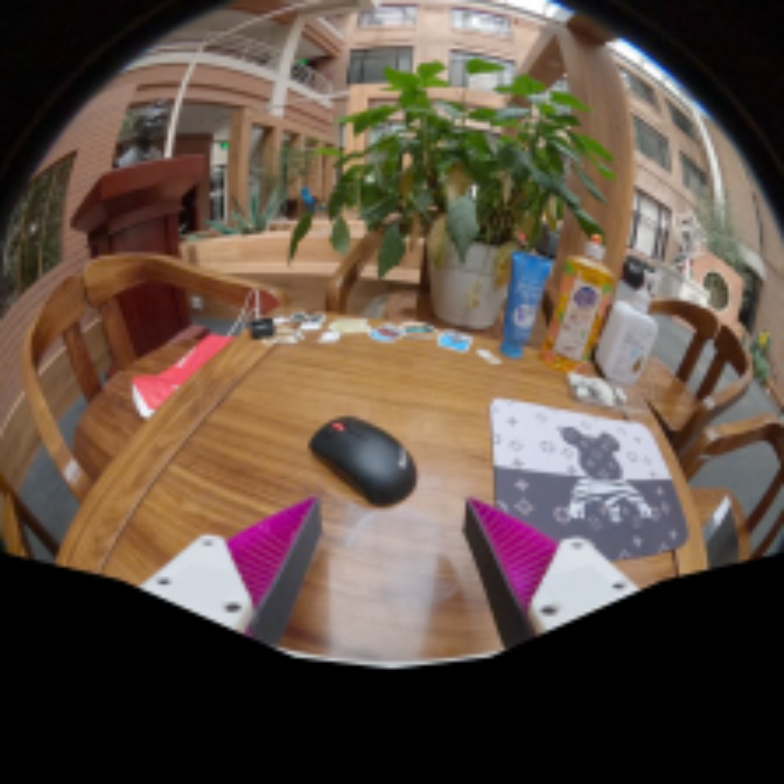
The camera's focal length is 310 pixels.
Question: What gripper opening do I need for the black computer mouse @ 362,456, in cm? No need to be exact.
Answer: 5 centimeters

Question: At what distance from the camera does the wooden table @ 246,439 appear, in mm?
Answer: 274 millimeters

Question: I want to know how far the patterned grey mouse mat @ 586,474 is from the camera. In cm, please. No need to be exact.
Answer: 26 centimeters

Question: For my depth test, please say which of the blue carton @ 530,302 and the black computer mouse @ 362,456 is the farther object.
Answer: the blue carton

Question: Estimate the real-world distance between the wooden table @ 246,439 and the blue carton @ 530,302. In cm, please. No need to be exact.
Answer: 40 centimeters

